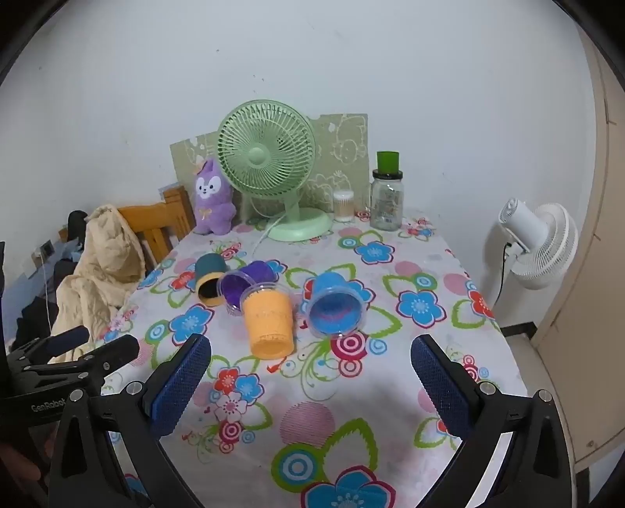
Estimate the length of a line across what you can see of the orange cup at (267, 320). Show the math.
Actual span ≈ 6.1 cm
Edges: (245, 325), (293, 316)
Span in pixels = √((293 - 245)² + (325 - 316)²) = 49 px
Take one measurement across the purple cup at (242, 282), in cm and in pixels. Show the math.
Actual span ≈ 9.2 cm
Edges: (225, 299), (265, 262)
Span in pixels = √((265 - 225)² + (299 - 262)²) = 54 px
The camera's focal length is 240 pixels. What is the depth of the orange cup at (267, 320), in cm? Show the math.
Distance from the camera = focal length · actual span / span in pixels = 240 · 6.1 / 49 = 29.9 cm
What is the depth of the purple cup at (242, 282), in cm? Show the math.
Distance from the camera = focal length · actual span / span in pixels = 240 · 9.2 / 54 = 40.9 cm
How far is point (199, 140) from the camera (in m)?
0.592
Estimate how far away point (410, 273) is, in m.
0.412
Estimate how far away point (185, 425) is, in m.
0.211
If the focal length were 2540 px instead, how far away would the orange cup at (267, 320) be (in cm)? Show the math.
Distance from the camera = focal length · actual span / span in pixels = 2540 · 6.1 / 49 = 316.2 cm
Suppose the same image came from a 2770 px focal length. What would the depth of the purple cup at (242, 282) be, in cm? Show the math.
Distance from the camera = focal length · actual span / span in pixels = 2770 · 9.2 / 54 = 471.9 cm
